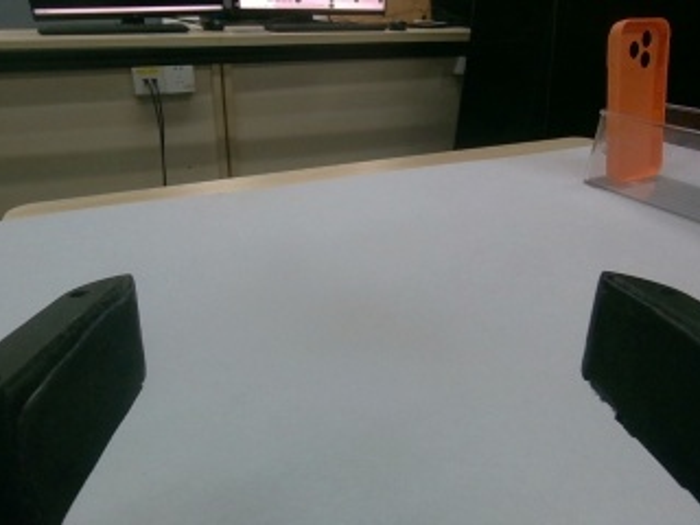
1. For the log: distance between the point at (103, 147) and the case at (635, 99)? Answer in mm.
1332
2. How much distance lies between the point at (197, 208) and the point at (134, 108), point to point? Answer in mm.
1129
3. What's the distance to the point at (47, 469) from the camera position? Answer in mm.
60
4. Which lies at a shorter distance from the camera: the point at (134, 108) or the case at (635, 99)?
case at (635, 99)
5. closer one? the point at (103, 147) / the point at (589, 204)
point at (589, 204)
